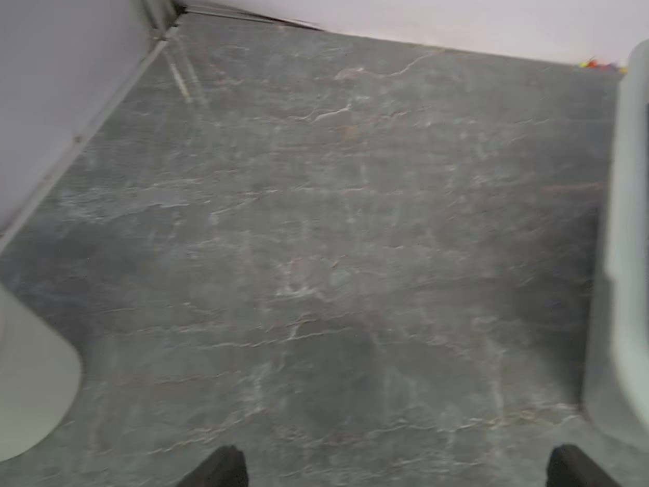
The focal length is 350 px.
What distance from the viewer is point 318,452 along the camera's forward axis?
0.195 m

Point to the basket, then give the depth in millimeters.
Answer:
(617,260), 126 millimeters

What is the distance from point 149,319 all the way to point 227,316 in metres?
0.049

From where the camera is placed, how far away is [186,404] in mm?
219

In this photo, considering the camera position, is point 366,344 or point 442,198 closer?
point 366,344

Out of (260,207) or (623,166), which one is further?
(260,207)

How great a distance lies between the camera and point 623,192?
14.4 cm

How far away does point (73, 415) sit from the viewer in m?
0.223

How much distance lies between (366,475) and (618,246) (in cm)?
16.6

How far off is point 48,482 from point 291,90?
33.1 cm

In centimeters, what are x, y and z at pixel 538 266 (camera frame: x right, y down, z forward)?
(16.2, 1.6, 23.9)

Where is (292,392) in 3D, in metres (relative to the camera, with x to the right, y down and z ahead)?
(-0.018, 0.085, 0.215)

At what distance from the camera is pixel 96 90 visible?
40.9cm

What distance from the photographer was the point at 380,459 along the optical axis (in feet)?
0.617

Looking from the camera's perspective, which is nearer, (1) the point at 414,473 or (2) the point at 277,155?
(1) the point at 414,473

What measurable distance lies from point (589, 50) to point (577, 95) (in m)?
0.092

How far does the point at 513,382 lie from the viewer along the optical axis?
0.653 ft

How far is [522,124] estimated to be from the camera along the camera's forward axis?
325 millimetres
